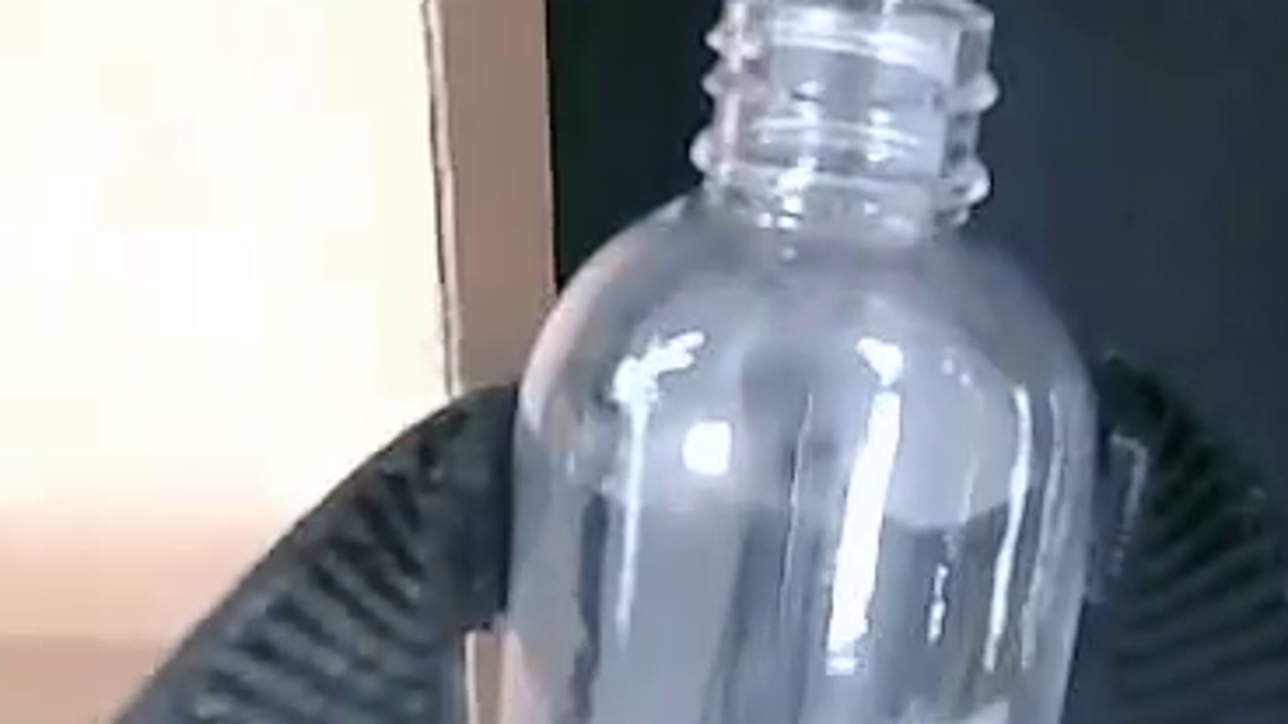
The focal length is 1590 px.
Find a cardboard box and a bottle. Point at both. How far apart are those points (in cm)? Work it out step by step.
Cardboard box: at (131, 26), depth ≈ 19.7 cm
Bottle: at (806, 428), depth ≈ 11.2 cm
Difference across the image ≈ 9.2 cm
Depth difference = 19.7 − 11.2 = 8.5 cm
Distance = √(difference across the image² + depth difference²) = √(9.2² + 8.5²) = 12.5 cm
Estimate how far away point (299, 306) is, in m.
0.202
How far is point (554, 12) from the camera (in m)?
0.188
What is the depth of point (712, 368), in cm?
11.4
